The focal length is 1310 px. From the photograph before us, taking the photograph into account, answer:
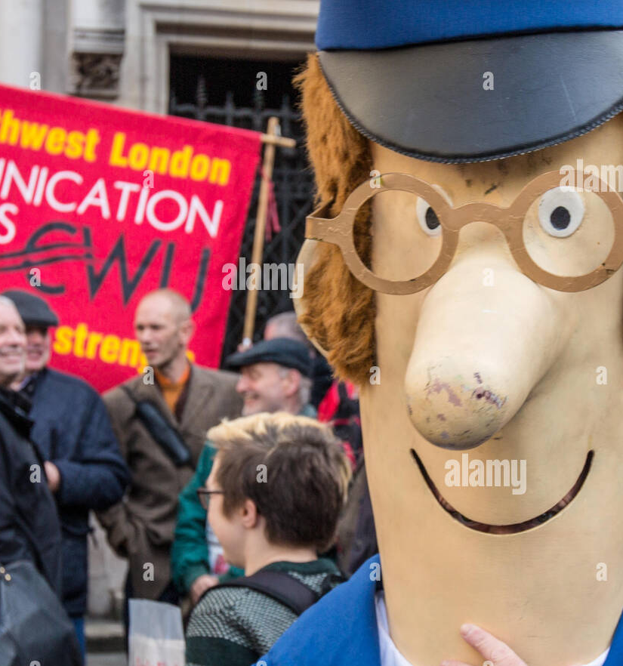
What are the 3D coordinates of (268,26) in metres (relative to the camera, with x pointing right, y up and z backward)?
(-0.27, 1.96, -8.34)

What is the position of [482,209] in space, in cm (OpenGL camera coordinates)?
(21, 15, -162)

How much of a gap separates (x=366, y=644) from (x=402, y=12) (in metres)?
0.88

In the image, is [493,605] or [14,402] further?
[14,402]

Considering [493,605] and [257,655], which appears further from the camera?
[257,655]

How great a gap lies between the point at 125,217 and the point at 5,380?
6.53ft

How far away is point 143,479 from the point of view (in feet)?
17.4

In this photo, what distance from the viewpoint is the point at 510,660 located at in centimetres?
168

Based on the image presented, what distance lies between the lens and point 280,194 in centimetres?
835

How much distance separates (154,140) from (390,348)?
491 cm

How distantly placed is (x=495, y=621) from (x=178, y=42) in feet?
23.0

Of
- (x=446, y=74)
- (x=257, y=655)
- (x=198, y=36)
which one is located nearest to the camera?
(x=446, y=74)

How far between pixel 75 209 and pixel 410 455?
4.88 meters

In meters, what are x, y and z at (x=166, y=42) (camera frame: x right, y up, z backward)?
(-0.91, 1.83, -8.22)

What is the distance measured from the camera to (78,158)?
6.39 meters

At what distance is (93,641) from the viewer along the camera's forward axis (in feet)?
24.8

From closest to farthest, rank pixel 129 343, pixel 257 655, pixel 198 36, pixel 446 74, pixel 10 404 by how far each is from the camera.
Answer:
1. pixel 446 74
2. pixel 257 655
3. pixel 10 404
4. pixel 129 343
5. pixel 198 36

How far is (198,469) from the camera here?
4.59 meters

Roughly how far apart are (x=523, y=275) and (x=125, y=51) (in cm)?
671

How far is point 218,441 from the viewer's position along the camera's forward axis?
127 inches

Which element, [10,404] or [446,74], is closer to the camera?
[446,74]

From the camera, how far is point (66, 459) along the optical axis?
500cm

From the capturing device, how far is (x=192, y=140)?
6.55 meters
